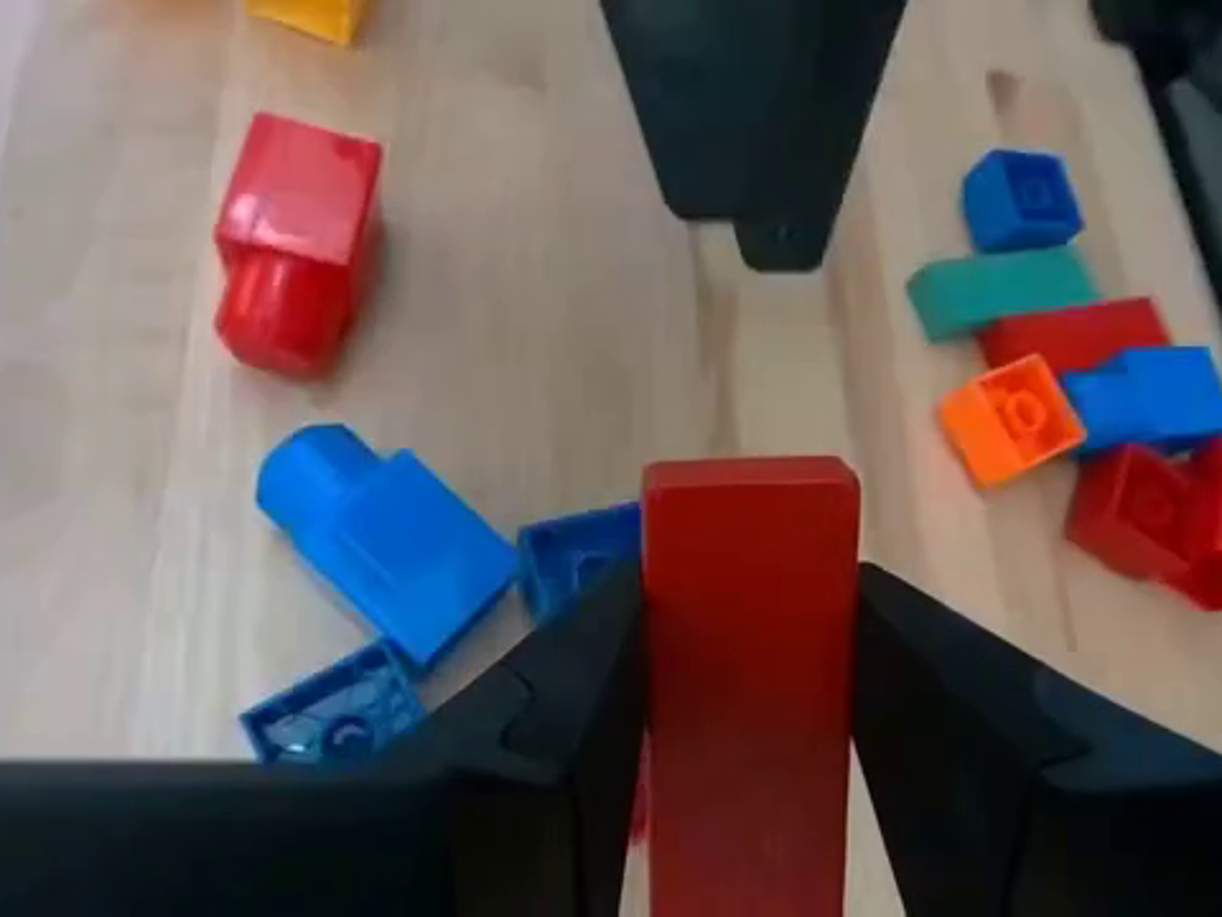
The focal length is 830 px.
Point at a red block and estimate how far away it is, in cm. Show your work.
Location: (299, 202)
Endpoints: (261, 368), (320, 130)
Size in pixels = √((320 - 261)² + (368 - 130)²) = 245 px
True size ≈ 6.1 cm
Distance = focal length × true size / size in pixels = 830 × 6.1 / 245 = 20.7 cm
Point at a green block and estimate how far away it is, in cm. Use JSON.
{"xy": [968, 291], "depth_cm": 27.9}
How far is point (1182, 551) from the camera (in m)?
0.259
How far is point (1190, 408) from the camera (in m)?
0.268
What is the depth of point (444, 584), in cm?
17.8
